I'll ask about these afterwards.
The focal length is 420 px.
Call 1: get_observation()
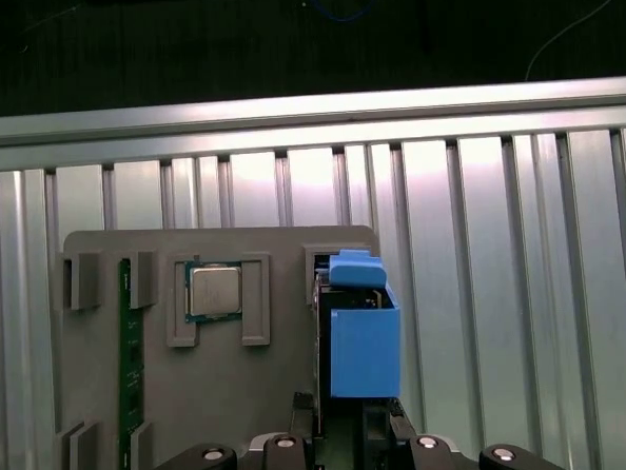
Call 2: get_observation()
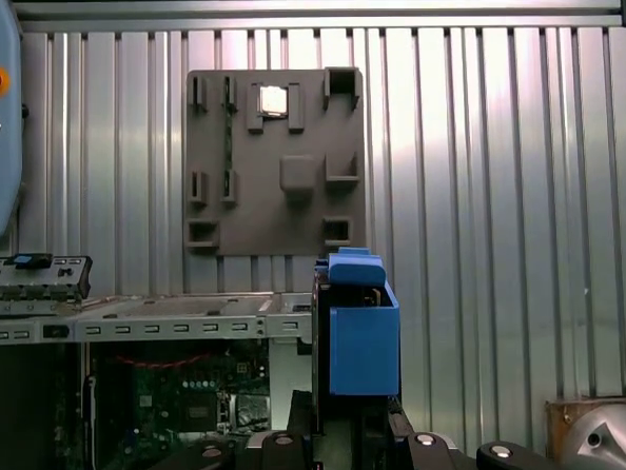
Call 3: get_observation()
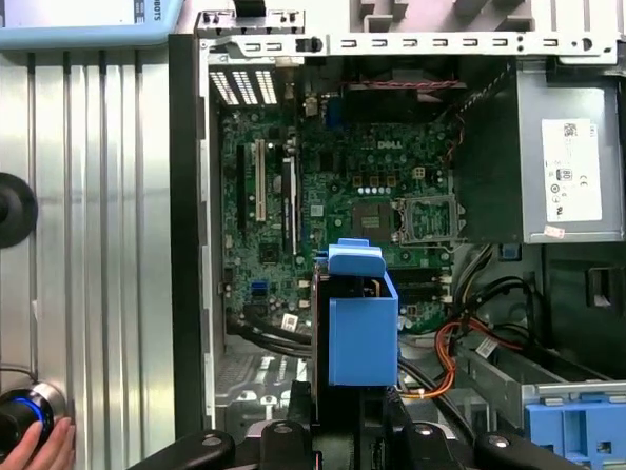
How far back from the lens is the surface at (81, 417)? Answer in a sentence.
The camera is separated from the surface at (81, 417) by 45.9cm.
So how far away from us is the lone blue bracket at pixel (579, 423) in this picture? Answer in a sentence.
The z-distance from the camera to the lone blue bracket at pixel (579, 423) is 29.9cm.
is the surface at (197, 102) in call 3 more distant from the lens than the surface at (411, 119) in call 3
No
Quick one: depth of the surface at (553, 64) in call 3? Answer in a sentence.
From where the picture was taken, the surface at (553, 64) in call 3 is about 30.4cm away.
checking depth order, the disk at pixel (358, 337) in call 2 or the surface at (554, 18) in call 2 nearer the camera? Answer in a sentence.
The disk at pixel (358, 337) in call 2 and the surface at (554, 18) in call 2 differ in depth, and the closer of them is the disk at pixel (358, 337) in call 2.
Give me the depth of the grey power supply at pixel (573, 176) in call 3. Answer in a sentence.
The grey power supply at pixel (573, 176) in call 3 lies at roughly 31.0cm from the camera.
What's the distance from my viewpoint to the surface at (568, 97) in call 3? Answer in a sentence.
The surface at (568, 97) in call 3 has a depth from the camera of 31.2cm.
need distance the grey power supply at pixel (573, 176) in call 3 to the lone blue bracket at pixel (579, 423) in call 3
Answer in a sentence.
Measured in 3D, the distance from the grey power supply at pixel (573, 176) in call 3 to the lone blue bracket at pixel (579, 423) in call 3 is 18.3cm.
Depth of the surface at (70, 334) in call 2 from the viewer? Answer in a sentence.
The z-distance from the camera to the surface at (70, 334) in call 2 is 31.3cm.
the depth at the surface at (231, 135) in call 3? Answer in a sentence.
The surface at (231, 135) in call 3 is at a depth of 44.9cm.
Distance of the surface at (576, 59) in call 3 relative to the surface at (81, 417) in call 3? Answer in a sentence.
As the crow flies, the surface at (81, 417) in call 3 to the surface at (576, 59) in call 3 is 58.0cm.
